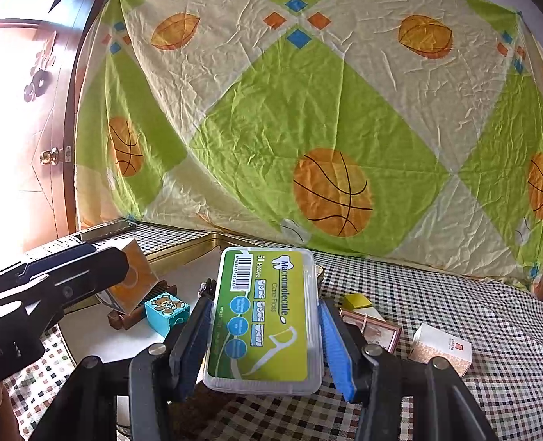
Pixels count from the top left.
1. Depth estimate for the spot at (162, 278), please. In inches, please. Roughly is fine. Number only.
12
2. Depth estimate for the spot at (270, 355), please. In inches, please. Roughly is fine. Number only.
4
3. Depth estimate for the spot at (439, 150), please. In inches, please. Roughly is fine. Number only.
14
4. Depth estimate for the spot at (132, 118), please. In inches, please. Roughly is fine. Number only.
19
5. Depth estimate for the spot at (406, 268), please. In inches, please. Roughly is fine. Number only.
17
